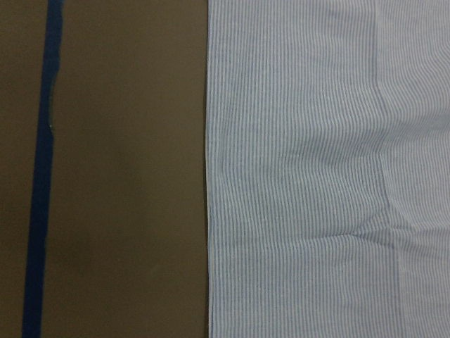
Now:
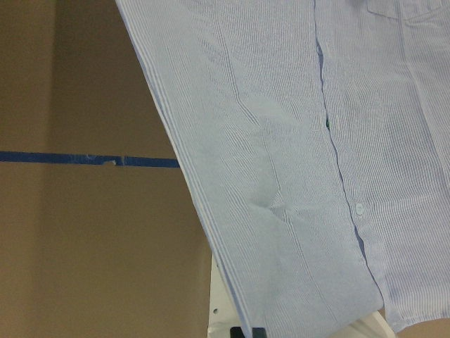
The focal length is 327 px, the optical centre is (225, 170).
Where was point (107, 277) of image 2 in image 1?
out of view
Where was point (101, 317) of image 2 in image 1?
out of view
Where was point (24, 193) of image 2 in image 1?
out of view
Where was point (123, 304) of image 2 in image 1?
out of view
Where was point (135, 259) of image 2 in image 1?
out of view
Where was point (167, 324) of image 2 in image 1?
out of view
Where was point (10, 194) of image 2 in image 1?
out of view
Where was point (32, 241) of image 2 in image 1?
out of view
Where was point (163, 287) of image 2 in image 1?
out of view
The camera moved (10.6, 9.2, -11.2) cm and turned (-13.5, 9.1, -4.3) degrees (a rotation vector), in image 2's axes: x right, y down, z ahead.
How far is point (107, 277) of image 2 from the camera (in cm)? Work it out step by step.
In image 1: out of view, so can't triangulate
Depth ≈ 35.1 cm
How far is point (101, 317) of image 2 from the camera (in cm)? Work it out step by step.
In image 1: out of view, so can't triangulate
Depth ≈ 35.4 cm
